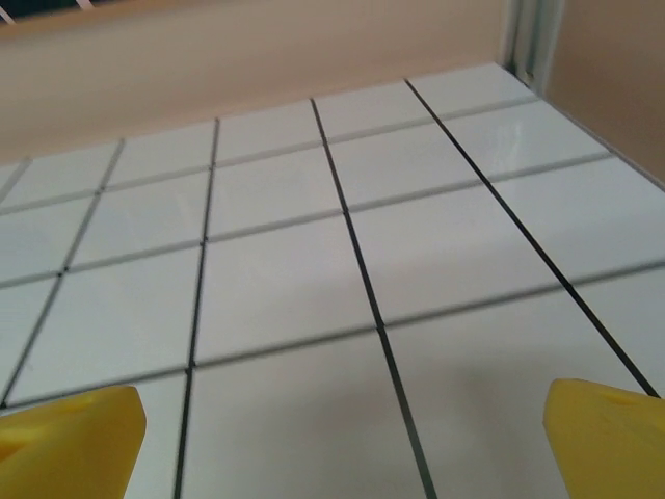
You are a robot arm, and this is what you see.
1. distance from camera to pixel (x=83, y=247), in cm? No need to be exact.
Depth: 30 centimeters.
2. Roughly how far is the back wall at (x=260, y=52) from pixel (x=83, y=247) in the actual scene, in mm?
Estimated: 263 millimeters.
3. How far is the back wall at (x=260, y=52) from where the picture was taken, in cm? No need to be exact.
It's about 42 centimeters away.
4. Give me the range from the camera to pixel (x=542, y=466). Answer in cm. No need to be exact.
It's about 15 centimeters away.
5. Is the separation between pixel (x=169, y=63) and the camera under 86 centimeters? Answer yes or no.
yes
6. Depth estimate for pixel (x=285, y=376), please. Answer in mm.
Somewhere near 197 millimeters.
